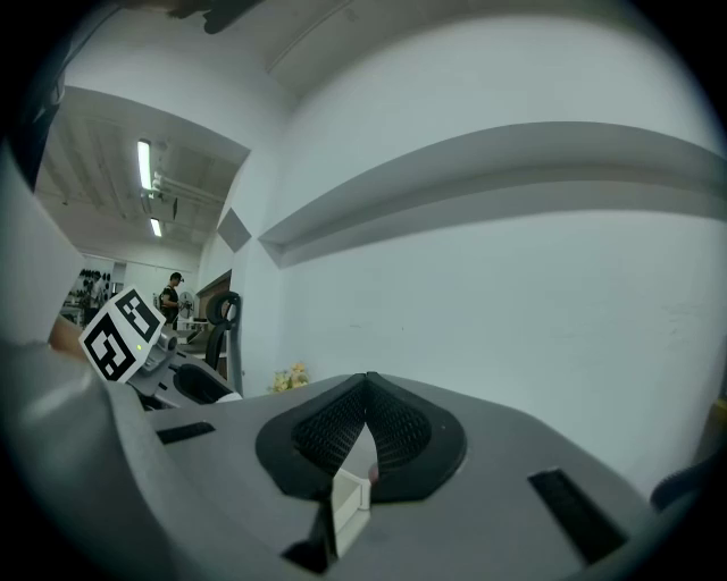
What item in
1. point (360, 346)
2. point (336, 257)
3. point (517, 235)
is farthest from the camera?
point (336, 257)

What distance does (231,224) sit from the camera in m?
0.81

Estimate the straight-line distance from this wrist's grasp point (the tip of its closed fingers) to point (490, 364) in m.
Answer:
0.41

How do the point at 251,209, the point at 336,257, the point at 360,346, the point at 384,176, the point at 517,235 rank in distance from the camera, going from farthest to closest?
the point at 251,209, the point at 336,257, the point at 360,346, the point at 384,176, the point at 517,235

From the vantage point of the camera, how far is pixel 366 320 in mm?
560

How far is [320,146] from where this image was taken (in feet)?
1.95

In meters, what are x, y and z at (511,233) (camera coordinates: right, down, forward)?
(0.365, -0.141, 0.340)

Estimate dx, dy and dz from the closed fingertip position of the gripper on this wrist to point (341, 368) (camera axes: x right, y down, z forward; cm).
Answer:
(-8.1, 23.7, 49.0)

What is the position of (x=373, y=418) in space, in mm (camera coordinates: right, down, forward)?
(5, 74, 85)

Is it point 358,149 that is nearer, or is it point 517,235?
point 517,235

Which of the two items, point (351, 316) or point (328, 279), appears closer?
point (351, 316)

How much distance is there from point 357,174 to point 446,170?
0.26m

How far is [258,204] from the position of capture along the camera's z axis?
2.726 ft

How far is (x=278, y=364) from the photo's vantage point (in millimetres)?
847

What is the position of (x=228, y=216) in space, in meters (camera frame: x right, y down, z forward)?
(-0.768, -0.415, 0.776)

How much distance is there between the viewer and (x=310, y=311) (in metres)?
0.73

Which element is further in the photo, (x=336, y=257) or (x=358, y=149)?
(x=336, y=257)

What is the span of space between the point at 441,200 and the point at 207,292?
414.5cm

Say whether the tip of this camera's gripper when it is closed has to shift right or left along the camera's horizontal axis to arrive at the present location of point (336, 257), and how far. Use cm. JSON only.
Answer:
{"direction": "left", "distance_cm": 10.6}

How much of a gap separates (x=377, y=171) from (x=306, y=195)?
1.002ft

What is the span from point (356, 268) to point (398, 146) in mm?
401

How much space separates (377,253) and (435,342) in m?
0.33

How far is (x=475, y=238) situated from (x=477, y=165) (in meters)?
0.21

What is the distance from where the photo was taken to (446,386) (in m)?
0.39

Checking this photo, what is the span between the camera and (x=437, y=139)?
0.31 m

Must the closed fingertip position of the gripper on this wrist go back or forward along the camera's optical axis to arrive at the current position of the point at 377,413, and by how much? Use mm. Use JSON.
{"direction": "back", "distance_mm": 25}

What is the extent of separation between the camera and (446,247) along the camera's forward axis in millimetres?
436
